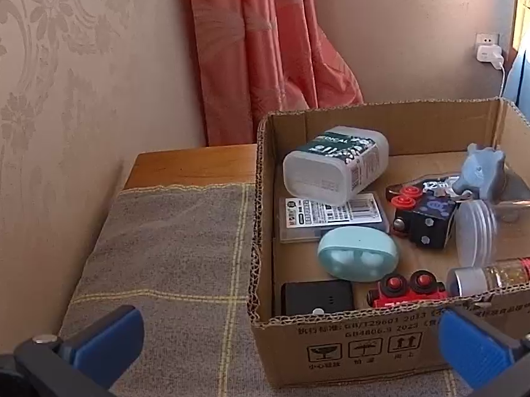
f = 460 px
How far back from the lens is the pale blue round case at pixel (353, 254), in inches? That's 12.7 inches.
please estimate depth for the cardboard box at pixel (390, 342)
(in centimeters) Looks like 25.6 centimeters.
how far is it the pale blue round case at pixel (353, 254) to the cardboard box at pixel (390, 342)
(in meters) The distance is about 0.081 meters.
